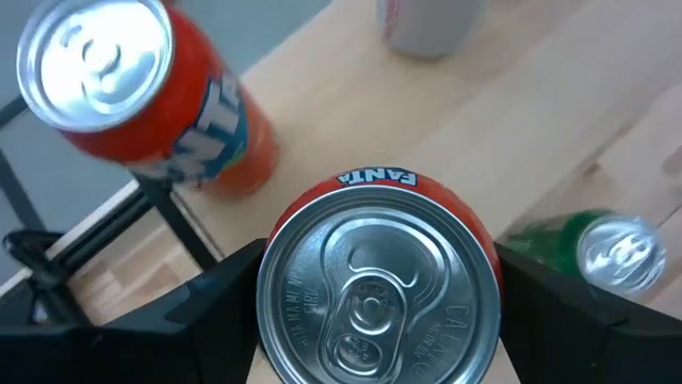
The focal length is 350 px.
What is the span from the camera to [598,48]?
0.23 metres

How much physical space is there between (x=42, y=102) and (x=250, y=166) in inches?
3.51

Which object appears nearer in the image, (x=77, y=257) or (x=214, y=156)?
(x=214, y=156)

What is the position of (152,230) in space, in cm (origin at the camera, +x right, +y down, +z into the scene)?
(-20.5, 3.8, 36.9)

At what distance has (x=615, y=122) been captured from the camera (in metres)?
0.22

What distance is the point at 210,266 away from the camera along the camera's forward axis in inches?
7.46

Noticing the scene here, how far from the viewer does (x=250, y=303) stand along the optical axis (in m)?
0.09

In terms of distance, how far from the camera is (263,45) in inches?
50.21

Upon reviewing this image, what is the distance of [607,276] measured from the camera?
0.23 meters

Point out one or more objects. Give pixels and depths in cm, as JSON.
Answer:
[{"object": "orange Fanta can", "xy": [378, 288], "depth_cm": 8.1}, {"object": "light-wood shelf", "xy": [533, 107], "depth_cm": 22.5}]

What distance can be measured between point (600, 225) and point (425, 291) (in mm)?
219

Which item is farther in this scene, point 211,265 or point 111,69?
point 211,265

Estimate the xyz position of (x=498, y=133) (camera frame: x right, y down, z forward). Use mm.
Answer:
(100, -40, 224)

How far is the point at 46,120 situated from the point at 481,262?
0.14 m

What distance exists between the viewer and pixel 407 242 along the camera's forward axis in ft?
0.27

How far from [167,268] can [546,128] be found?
36.9 cm

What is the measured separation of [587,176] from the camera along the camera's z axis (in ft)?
1.17

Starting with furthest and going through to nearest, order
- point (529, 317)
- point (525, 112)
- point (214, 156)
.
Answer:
point (525, 112)
point (214, 156)
point (529, 317)
